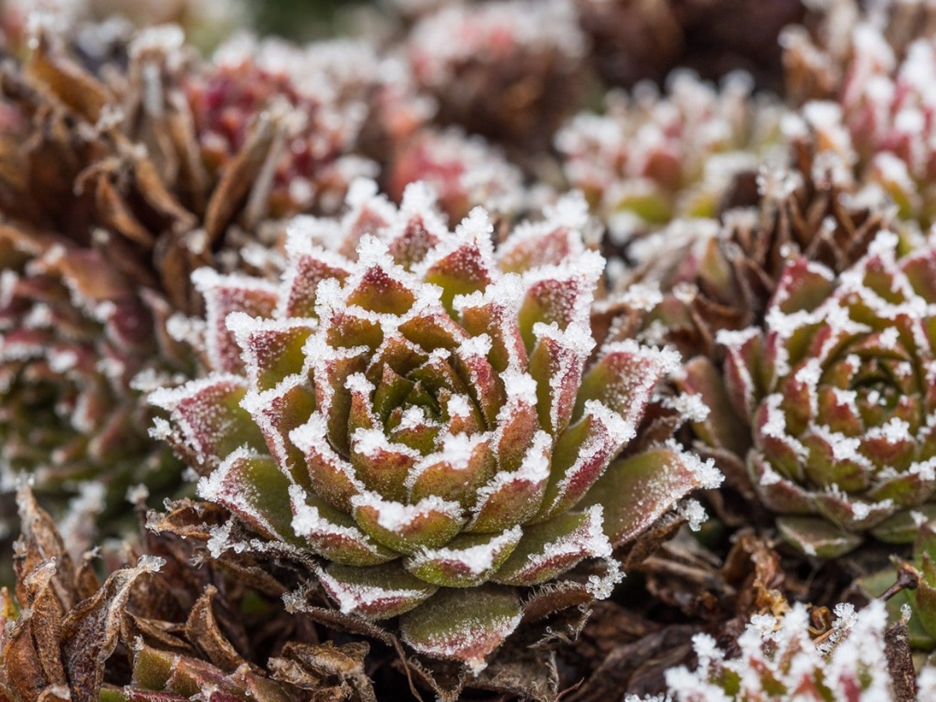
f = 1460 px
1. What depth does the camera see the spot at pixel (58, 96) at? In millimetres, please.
184
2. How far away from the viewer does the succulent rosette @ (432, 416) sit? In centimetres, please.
13.9
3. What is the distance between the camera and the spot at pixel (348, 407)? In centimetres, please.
13.9
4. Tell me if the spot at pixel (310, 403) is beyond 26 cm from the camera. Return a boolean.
false
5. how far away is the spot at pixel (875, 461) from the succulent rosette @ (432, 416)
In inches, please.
1.9
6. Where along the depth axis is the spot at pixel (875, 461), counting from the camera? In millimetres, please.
152
